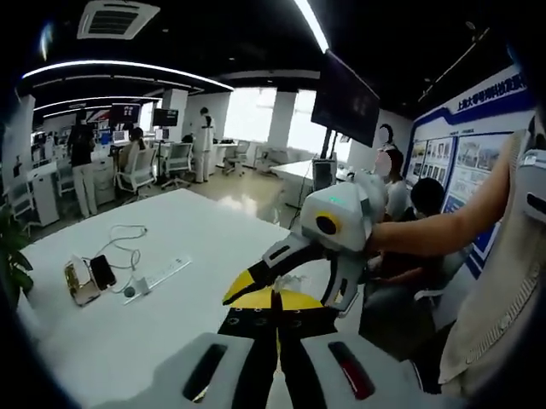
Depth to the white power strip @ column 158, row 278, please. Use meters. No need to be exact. approx. 0.4m
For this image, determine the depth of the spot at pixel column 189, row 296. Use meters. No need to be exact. approx. 0.4m
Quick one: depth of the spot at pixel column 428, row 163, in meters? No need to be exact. approx. 2.3m
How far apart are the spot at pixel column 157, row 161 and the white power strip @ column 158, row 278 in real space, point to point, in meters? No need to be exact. approx. 3.7m
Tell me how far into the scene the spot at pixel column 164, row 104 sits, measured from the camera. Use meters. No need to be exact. approx. 4.9m
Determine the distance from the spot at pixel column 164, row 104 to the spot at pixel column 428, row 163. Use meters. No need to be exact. approx. 7.9m
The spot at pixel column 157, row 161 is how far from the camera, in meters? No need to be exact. approx. 3.2m
